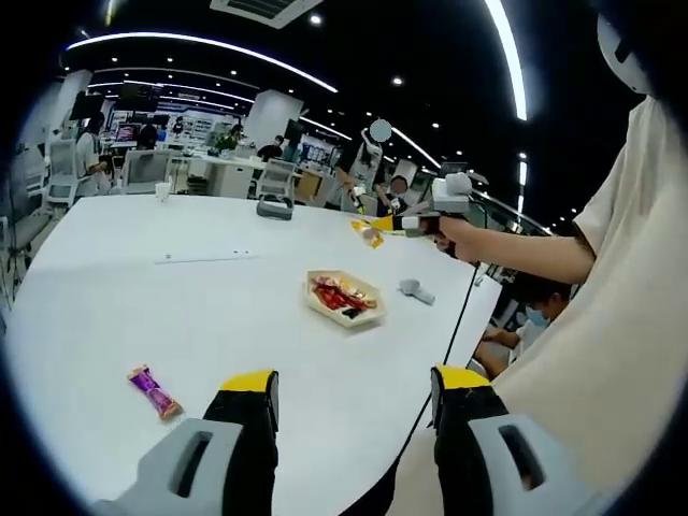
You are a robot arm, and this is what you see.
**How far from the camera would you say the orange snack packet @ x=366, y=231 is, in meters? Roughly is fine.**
~0.45 m

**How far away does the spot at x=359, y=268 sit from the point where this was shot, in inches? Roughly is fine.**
~31 in

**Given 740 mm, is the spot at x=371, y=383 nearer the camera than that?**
Yes

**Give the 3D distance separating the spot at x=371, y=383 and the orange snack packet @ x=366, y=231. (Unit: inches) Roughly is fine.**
~11 in

